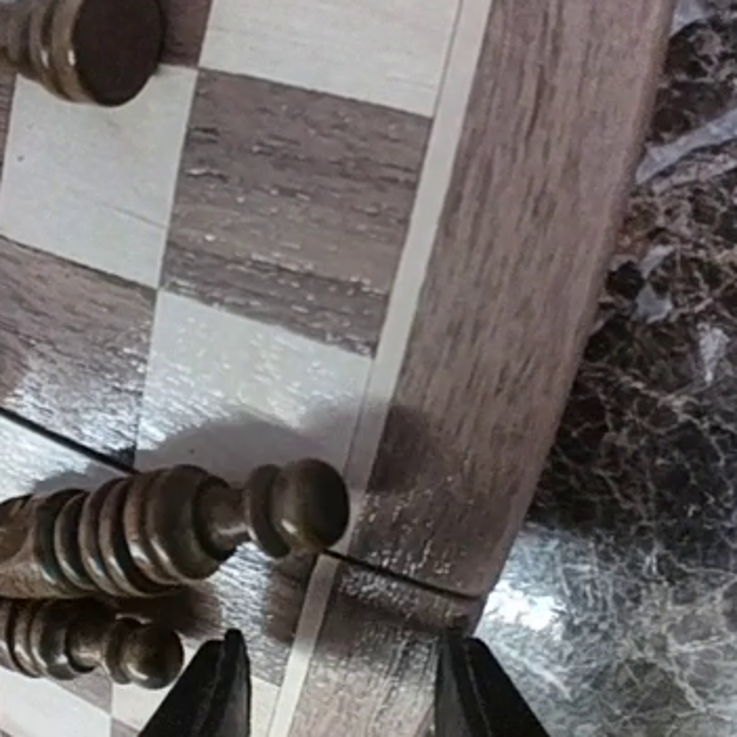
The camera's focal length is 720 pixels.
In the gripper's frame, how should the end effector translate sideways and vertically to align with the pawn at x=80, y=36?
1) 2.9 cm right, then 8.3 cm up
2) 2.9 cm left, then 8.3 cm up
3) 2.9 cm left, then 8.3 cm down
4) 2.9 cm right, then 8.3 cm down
2

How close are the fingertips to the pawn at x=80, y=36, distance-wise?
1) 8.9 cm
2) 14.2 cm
1

